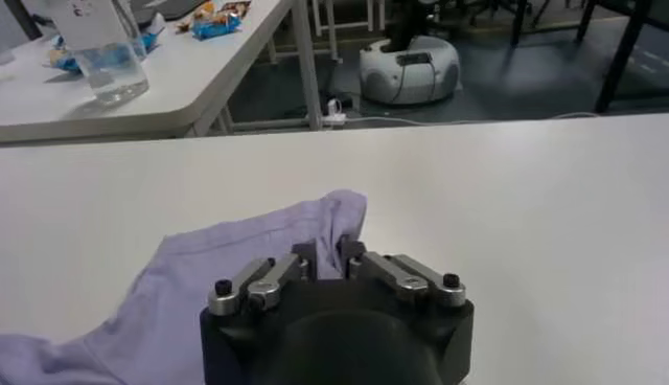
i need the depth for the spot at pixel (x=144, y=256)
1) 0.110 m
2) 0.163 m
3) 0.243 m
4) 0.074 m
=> 3) 0.243 m
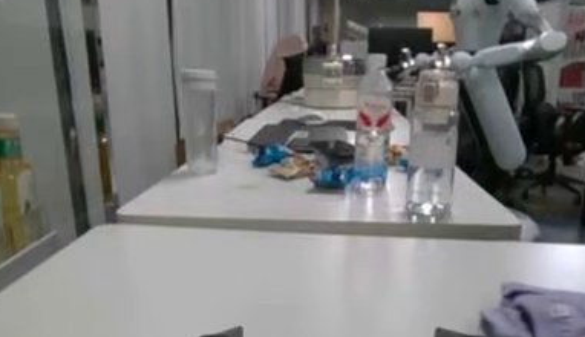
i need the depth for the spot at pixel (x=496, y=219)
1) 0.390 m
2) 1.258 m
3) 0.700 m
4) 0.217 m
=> 3) 0.700 m
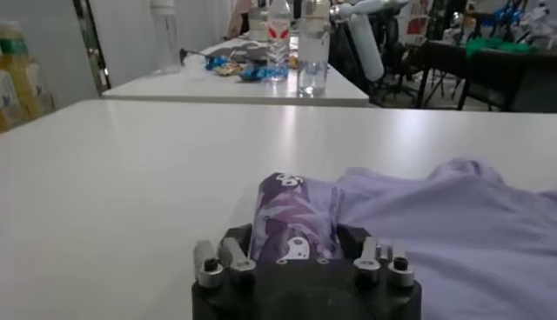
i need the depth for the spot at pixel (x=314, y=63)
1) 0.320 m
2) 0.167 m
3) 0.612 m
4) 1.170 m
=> 3) 0.612 m
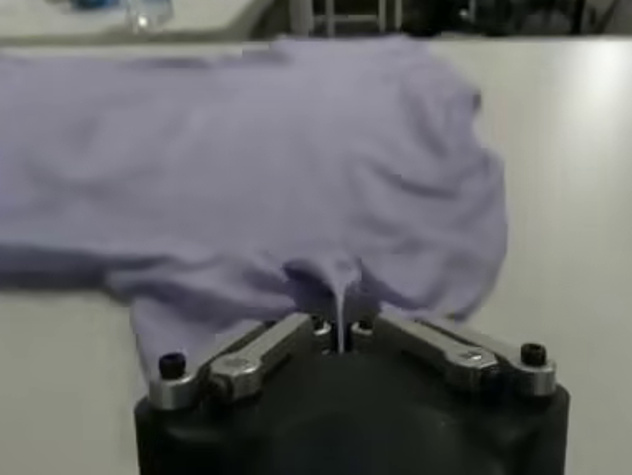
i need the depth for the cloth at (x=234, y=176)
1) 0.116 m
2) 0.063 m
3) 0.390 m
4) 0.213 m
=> 3) 0.390 m
